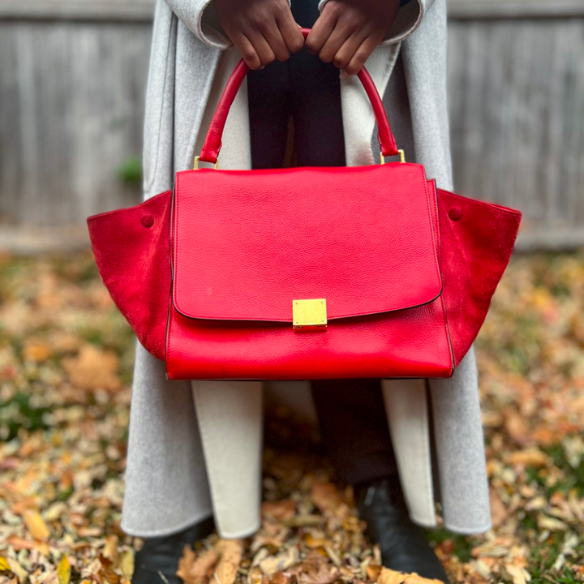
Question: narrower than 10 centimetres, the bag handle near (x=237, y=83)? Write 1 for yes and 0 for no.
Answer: 0

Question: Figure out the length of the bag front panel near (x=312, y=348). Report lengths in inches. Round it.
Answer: My estimate is 12 inches.

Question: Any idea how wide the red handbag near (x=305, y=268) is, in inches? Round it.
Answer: 17 inches, roughly.

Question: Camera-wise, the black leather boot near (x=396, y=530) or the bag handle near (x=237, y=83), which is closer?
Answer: The bag handle sits closer.

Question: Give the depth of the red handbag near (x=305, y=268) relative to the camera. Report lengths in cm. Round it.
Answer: Roughly 95 centimetres from the viewpoint.

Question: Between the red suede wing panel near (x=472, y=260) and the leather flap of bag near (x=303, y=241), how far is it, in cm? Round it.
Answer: It's about 19 centimetres.

